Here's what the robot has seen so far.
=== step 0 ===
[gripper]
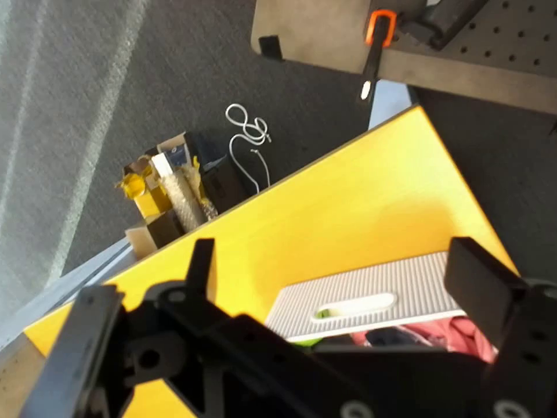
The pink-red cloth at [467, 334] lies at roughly 59 cm from the camera.
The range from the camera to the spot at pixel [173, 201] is 120 cm.
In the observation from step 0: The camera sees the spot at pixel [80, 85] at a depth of 151 cm.
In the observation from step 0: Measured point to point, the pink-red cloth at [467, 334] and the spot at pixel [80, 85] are 148 cm apart.
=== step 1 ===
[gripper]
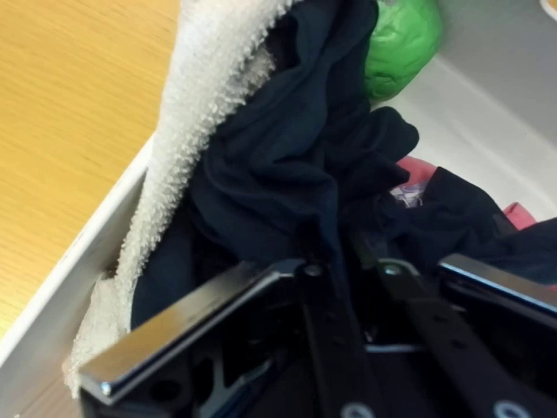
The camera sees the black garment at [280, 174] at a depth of 16 cm.
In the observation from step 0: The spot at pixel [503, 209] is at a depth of 131 cm.
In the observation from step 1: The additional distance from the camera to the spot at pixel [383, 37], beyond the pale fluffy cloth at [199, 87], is 10 cm.
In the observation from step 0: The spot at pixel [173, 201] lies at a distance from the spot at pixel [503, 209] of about 98 cm.
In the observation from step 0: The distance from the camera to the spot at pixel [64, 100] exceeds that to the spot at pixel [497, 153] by 30 cm.
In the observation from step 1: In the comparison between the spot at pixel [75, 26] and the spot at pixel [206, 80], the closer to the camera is the spot at pixel [206, 80].
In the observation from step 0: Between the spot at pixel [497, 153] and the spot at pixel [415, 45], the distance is 88 cm.
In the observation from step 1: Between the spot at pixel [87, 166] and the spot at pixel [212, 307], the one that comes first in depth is the spot at pixel [212, 307].
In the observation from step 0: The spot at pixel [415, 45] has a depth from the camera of 50 cm.
